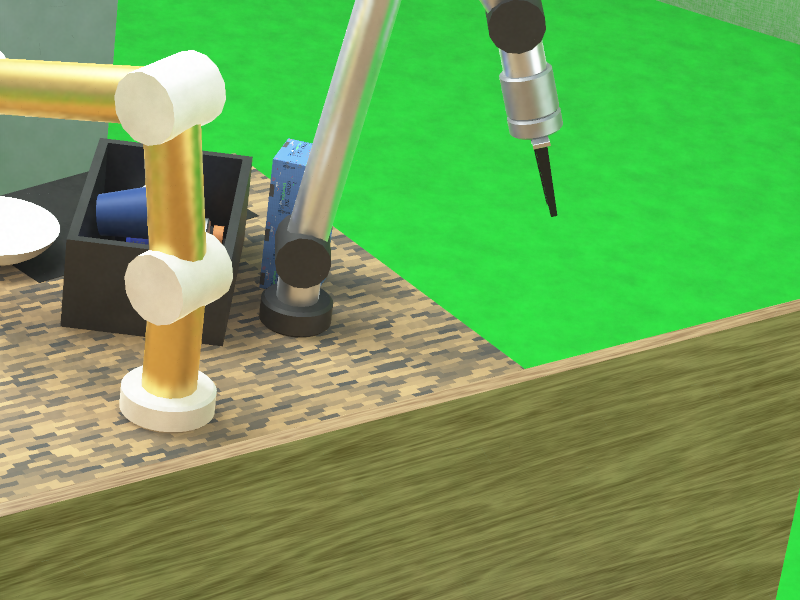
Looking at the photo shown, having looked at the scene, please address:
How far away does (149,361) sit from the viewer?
10.479 feet

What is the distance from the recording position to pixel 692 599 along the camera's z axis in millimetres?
3062

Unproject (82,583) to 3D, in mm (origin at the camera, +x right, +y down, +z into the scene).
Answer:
(-286, 256, 2503)

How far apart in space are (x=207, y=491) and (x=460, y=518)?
0.330m

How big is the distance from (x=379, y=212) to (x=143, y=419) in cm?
223.8

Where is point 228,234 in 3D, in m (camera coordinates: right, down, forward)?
(-0.210, -0.080, 3.404)

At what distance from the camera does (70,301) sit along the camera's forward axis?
3.380 metres

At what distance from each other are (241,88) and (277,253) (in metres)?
2.493

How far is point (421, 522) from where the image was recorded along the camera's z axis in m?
2.739

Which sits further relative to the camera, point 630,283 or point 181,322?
point 630,283

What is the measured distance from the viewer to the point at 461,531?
9.122 feet

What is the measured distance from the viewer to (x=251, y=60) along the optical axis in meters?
5.991

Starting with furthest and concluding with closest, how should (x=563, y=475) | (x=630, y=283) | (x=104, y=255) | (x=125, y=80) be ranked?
(x=630, y=283) > (x=104, y=255) > (x=125, y=80) > (x=563, y=475)

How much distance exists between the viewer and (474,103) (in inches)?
233.36

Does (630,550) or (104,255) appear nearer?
(630,550)

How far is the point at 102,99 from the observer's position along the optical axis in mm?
3107

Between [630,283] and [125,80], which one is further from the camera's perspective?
[630,283]

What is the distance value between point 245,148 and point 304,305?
2.176 metres

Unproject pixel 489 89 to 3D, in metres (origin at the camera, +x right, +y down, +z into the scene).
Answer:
(0.194, -0.455, 6.004)

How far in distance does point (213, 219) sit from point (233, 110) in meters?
2.126

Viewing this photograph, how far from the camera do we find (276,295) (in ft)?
11.357

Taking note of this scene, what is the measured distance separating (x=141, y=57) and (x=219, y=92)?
288.1cm

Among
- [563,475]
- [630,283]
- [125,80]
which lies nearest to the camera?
[563,475]
